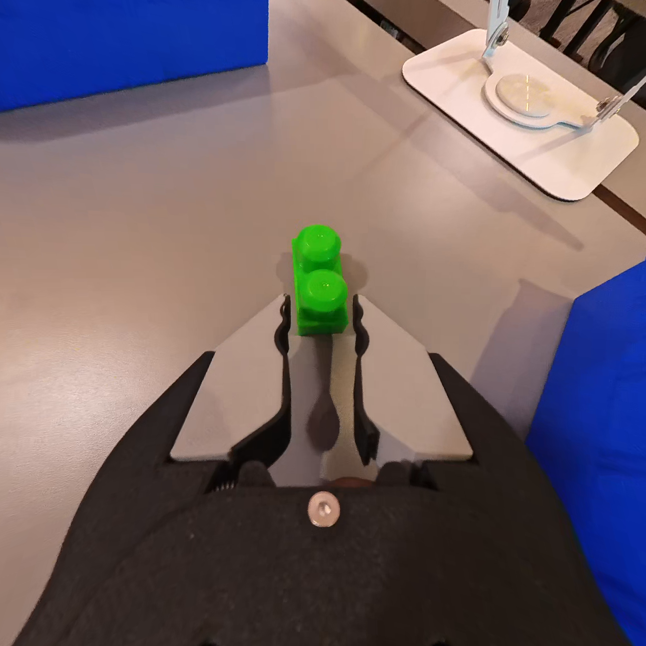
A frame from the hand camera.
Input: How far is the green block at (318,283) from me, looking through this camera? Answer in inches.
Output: Roughly 5.9 inches from the viewpoint.
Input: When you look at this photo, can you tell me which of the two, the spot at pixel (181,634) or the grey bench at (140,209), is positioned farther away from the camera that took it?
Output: The grey bench at (140,209), it's more distant.
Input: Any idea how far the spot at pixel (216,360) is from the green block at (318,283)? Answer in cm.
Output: They're about 7.6 centimeters apart.
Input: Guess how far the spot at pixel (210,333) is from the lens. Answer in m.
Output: About 0.173 meters.
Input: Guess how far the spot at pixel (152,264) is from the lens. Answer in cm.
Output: About 18.5 centimeters from the camera.
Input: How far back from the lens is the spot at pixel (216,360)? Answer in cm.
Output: The camera is 9.0 centimeters from the spot at pixel (216,360).
